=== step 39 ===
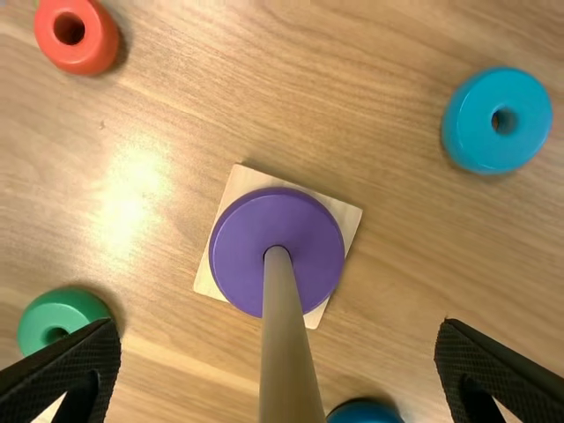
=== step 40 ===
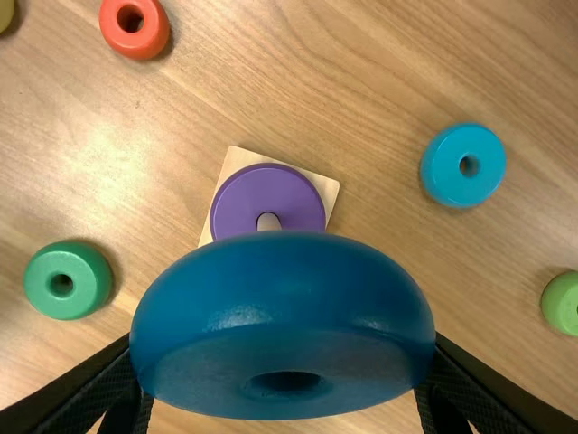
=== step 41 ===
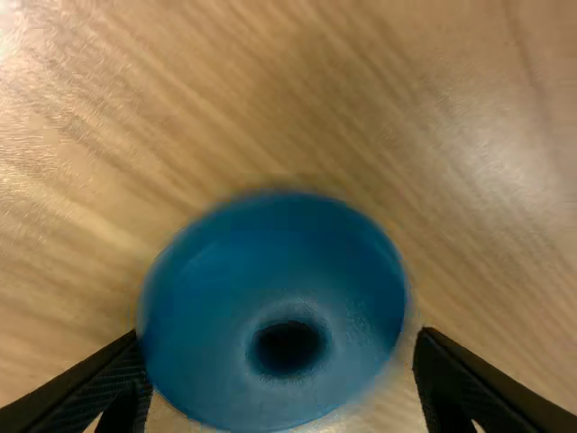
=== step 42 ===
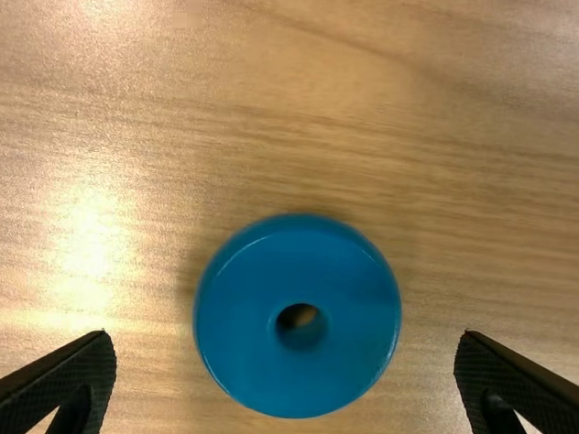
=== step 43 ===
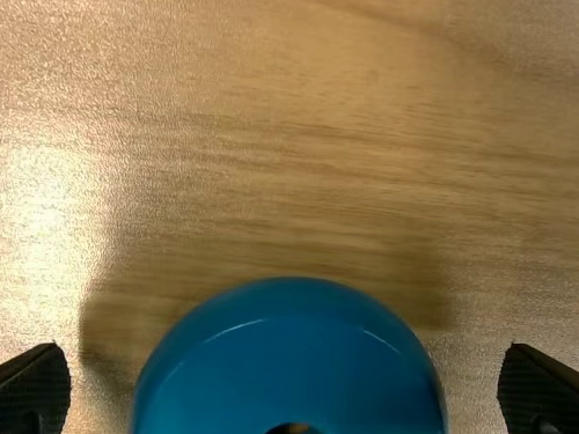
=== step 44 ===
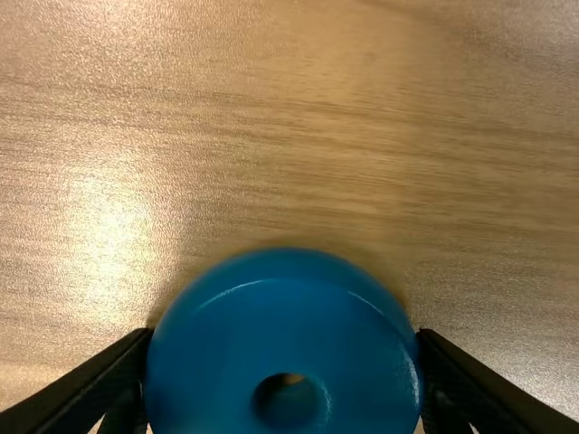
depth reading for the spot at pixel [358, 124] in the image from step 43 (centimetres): 9.7
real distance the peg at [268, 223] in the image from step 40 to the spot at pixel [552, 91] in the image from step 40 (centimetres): 25.0
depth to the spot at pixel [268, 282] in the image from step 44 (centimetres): 7.6
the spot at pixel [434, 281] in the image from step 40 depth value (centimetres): 28.9
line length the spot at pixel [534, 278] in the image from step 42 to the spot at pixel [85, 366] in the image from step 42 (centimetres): 15.0
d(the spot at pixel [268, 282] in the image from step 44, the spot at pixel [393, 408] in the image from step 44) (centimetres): 4.1
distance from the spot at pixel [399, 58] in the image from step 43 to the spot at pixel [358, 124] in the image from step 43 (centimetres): 1.6
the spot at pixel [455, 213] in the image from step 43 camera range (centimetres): 10.3
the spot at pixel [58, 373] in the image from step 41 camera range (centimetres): 9.2
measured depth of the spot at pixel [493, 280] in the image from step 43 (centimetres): 10.7
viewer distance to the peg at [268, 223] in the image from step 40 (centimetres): 20.8
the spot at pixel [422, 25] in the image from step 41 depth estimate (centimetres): 8.5
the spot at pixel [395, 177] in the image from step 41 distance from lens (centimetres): 9.8
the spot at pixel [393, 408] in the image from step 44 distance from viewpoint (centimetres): 7.9
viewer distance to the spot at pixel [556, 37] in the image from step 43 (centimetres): 9.6
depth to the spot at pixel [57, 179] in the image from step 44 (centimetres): 8.8
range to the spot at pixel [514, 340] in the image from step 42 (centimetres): 13.7
